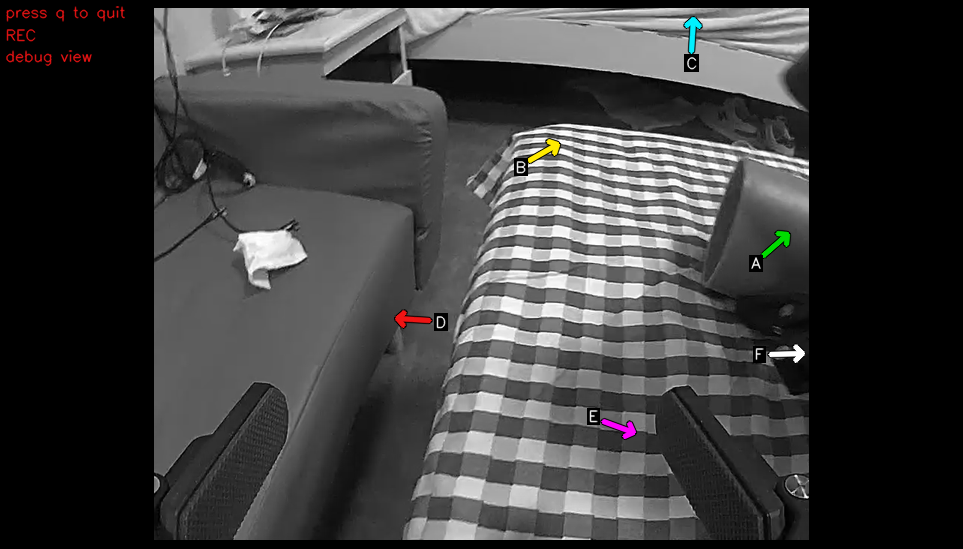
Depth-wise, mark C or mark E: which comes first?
mark E
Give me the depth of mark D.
644 millimeters
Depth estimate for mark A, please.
168 millimeters
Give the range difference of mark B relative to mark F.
195 millimeters
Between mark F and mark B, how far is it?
242 millimeters
